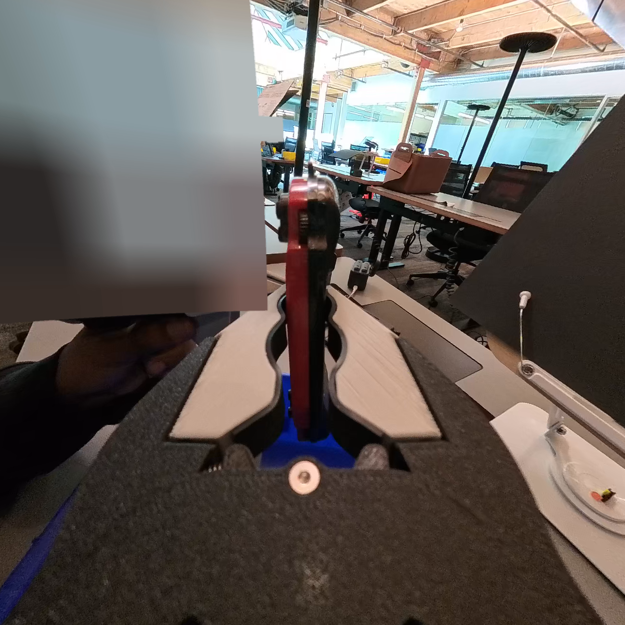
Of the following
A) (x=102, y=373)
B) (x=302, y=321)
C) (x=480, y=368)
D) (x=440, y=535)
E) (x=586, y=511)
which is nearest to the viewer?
(x=440, y=535)

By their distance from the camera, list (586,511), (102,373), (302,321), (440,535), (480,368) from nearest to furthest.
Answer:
(440,535) < (302,321) < (102,373) < (586,511) < (480,368)

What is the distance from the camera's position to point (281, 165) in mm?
4863

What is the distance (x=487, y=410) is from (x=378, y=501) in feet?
1.501

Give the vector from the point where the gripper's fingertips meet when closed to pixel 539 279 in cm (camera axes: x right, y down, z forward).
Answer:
(26.1, -2.4, 14.9)

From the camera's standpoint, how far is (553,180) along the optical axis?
1.042 feet

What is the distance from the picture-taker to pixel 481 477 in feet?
0.184

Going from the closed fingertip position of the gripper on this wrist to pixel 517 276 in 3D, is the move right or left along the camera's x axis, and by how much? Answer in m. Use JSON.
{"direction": "right", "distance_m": 0.251}

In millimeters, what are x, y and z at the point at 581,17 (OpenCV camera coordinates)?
(3824, -4198, 3727)

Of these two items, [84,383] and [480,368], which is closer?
[84,383]

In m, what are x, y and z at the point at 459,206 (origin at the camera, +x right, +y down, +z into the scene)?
(1.033, -0.743, 1.838)

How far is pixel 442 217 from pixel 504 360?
1715mm

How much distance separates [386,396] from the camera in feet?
0.241

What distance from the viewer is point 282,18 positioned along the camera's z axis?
189.59 inches

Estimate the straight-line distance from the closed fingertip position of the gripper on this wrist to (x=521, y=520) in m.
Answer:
0.123

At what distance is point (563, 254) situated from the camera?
0.291 m

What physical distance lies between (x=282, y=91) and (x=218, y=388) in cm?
138.4

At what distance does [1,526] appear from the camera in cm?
22.8

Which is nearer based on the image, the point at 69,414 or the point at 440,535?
the point at 440,535

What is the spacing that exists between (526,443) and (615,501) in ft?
0.291

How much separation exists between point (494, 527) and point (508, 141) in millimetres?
6913

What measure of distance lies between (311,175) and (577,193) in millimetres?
357

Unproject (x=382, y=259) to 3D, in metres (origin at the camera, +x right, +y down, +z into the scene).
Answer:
(0.707, -0.534, 2.630)

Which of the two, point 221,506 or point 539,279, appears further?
point 539,279

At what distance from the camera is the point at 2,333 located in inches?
54.74

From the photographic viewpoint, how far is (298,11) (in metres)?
4.587

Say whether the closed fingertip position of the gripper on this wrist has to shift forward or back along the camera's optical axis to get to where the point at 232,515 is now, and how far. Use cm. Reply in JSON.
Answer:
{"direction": "back", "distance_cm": 10.6}
